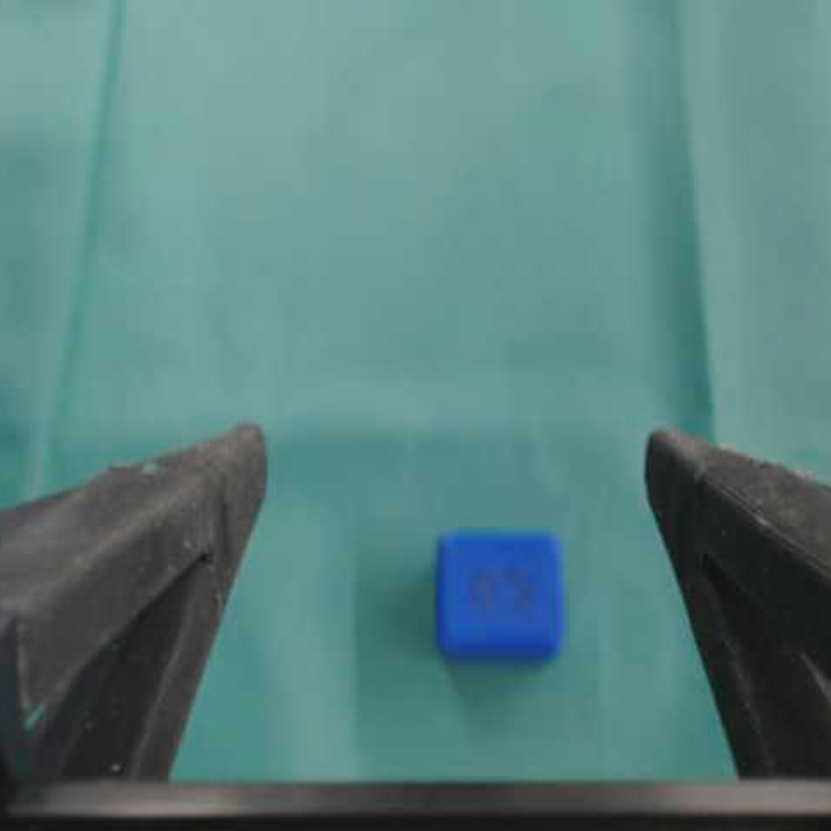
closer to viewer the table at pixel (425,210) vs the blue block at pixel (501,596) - the blue block
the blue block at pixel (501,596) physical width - 3.9 centimeters
